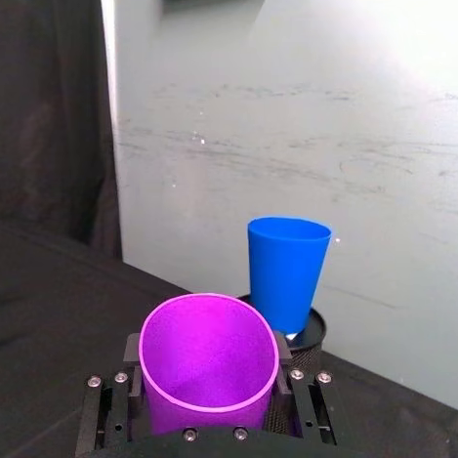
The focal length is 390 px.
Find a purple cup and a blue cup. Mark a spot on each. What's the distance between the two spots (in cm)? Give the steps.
Purple cup: pixel (209, 357), depth ≈ 17.1 cm
Blue cup: pixel (287, 245), depth ≈ 27.2 cm
Offset in the image plane ≈ 7.8 cm
Depth offset = 27.2 − 17.1 = 10.1 cm
Total distance = √(offset in the image plane² + depth offset²) = √(7.8² + 10.1²) = 12.8 cm
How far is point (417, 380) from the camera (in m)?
0.639
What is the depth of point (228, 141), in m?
0.803
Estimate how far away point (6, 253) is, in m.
0.696
